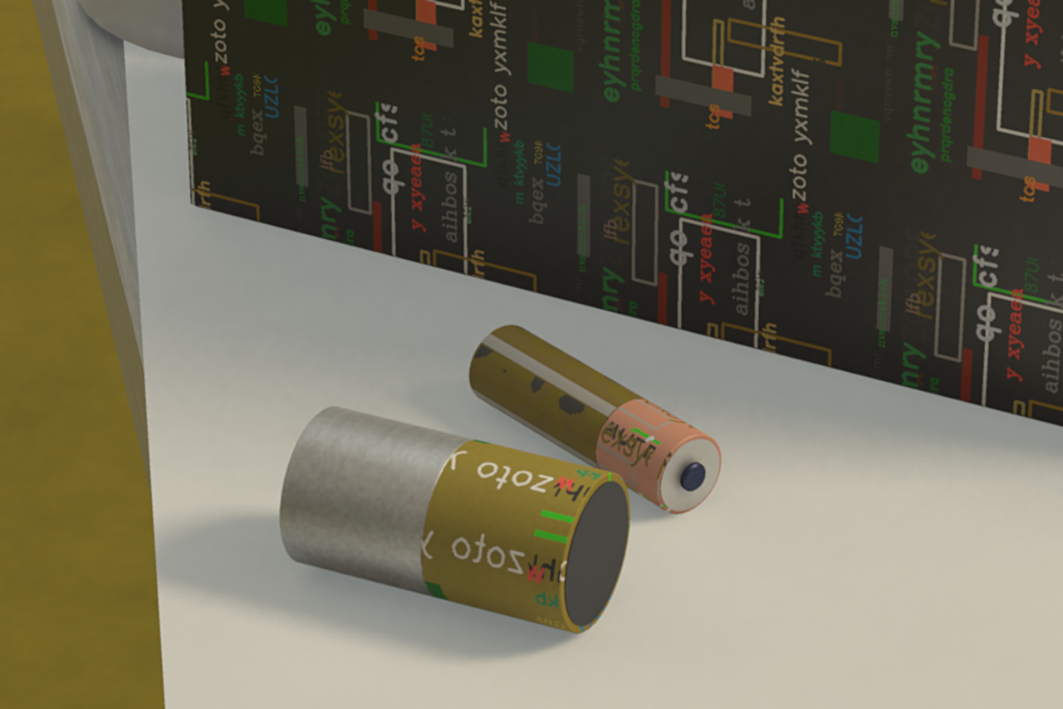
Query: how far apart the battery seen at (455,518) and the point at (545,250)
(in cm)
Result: 11.3 cm or so.
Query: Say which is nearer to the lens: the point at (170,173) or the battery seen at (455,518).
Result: the battery seen at (455,518)
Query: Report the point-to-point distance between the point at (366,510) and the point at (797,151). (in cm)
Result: Roughly 11.1 cm in a straight line.
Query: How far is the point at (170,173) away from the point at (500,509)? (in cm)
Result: That's roughly 17.7 cm.
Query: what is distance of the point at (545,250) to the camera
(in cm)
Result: Depth: 78.7 cm.
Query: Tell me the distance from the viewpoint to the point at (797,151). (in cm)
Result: I'd estimate 75.1 cm.
